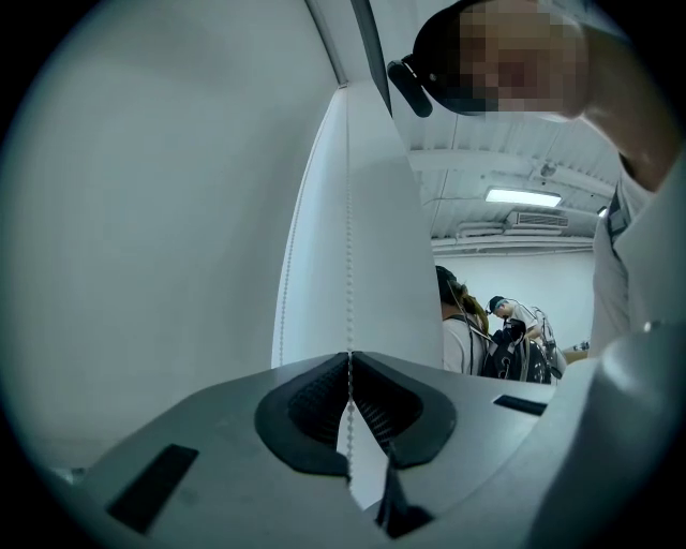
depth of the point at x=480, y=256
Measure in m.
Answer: About 2.318 m.
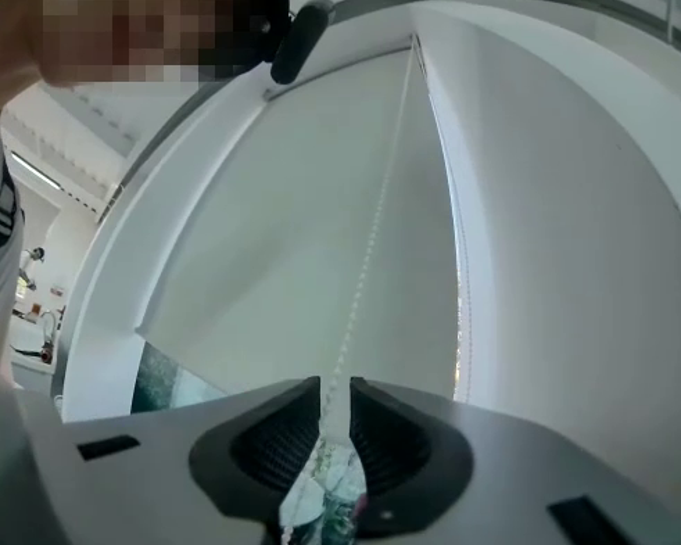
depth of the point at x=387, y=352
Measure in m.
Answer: About 0.212 m.
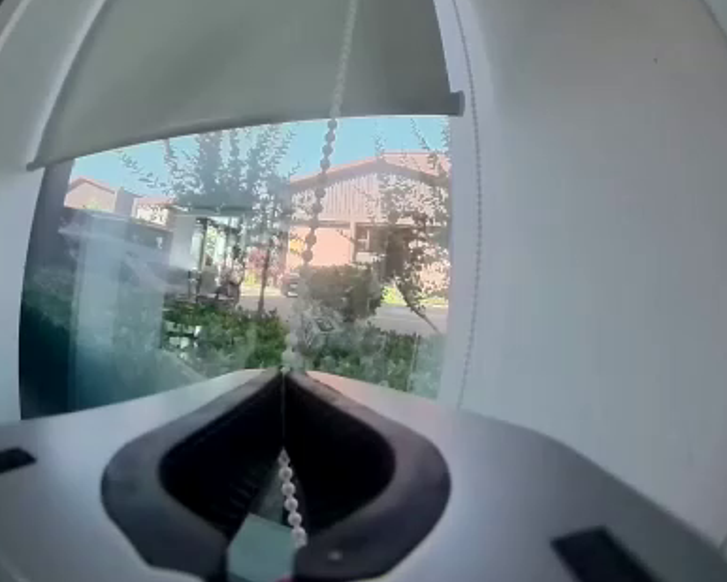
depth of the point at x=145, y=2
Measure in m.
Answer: About 0.256 m.
